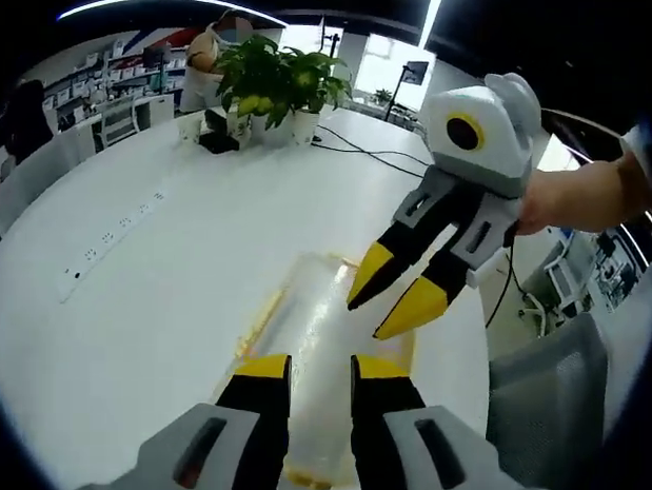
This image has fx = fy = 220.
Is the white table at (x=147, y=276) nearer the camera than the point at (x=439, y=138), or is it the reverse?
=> point at (x=439, y=138)
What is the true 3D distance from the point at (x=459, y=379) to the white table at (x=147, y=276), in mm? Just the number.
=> 404
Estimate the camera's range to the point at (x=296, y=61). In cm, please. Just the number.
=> 40.3
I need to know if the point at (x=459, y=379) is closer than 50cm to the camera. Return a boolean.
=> true
